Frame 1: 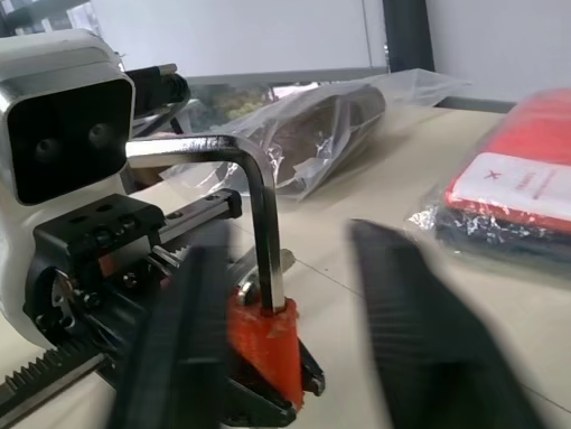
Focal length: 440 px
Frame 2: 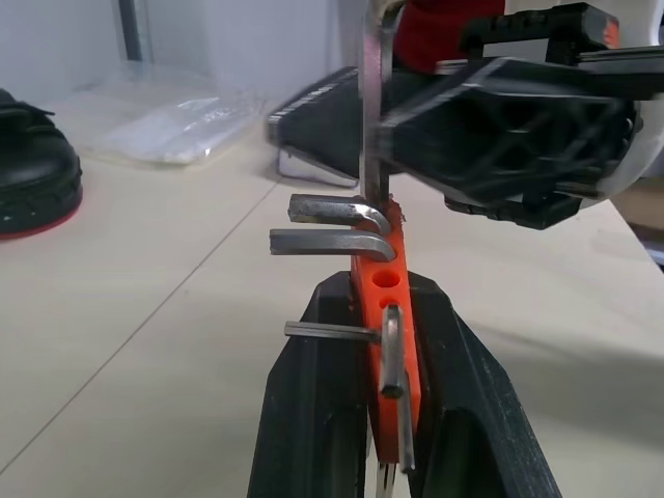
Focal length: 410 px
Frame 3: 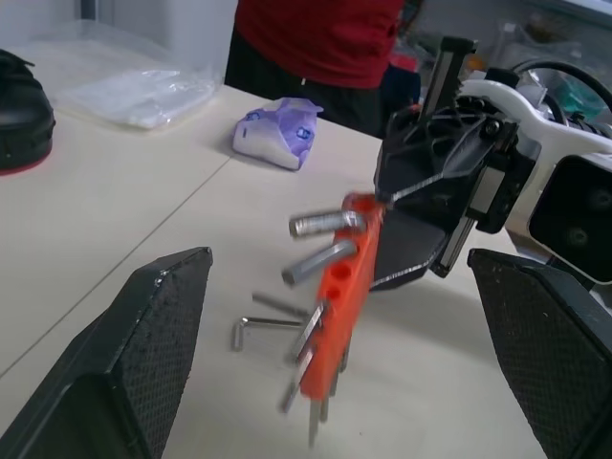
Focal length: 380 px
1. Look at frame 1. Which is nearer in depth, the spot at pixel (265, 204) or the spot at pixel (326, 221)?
the spot at pixel (265, 204)
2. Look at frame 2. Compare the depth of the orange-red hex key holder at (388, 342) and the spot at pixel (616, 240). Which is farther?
the spot at pixel (616, 240)
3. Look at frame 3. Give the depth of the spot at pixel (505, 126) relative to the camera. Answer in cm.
13.8 centimetres
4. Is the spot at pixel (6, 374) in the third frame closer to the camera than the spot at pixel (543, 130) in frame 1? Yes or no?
yes
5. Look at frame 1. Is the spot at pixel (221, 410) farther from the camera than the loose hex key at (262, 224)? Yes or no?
no
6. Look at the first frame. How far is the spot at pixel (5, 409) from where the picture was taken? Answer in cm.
12.4 centimetres
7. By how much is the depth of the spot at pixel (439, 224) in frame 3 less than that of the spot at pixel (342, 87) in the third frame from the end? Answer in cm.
36.7 centimetres
